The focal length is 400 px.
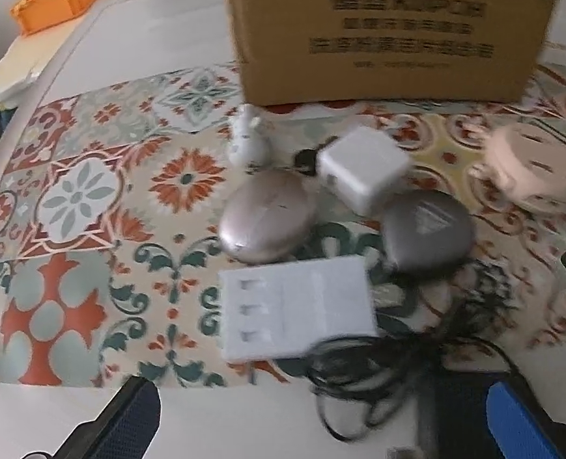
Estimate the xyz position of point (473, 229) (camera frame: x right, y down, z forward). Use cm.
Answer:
(10.1, -0.2, 19.7)

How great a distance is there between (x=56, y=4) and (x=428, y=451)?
5.059ft

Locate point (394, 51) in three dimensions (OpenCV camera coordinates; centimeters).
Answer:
(7.5, -12.7, 25.4)

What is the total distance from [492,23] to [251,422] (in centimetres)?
28.9

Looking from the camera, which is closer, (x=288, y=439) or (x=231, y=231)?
(x=288, y=439)

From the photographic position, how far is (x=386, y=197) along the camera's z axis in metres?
0.23

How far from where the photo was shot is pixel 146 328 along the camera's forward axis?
0.21 m

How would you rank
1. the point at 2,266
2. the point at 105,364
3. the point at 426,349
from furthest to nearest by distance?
the point at 2,266 → the point at 105,364 → the point at 426,349

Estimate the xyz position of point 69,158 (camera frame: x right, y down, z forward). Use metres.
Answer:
(-0.182, -0.063, 0.303)

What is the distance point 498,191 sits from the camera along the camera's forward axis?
240 millimetres

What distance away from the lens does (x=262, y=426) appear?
176mm

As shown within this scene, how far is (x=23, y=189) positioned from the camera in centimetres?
29.2

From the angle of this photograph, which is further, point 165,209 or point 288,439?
point 165,209

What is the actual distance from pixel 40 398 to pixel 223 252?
146mm

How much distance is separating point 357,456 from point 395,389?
0.04 m

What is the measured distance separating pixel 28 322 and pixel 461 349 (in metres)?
0.26

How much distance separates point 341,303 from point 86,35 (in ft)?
1.66

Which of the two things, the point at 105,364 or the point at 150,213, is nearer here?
the point at 105,364

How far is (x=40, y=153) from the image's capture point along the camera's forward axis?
1.034 feet

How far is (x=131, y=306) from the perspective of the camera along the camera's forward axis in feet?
0.72

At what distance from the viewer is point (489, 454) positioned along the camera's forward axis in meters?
0.13

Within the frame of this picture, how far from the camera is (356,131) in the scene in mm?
241

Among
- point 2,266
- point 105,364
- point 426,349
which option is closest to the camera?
point 426,349
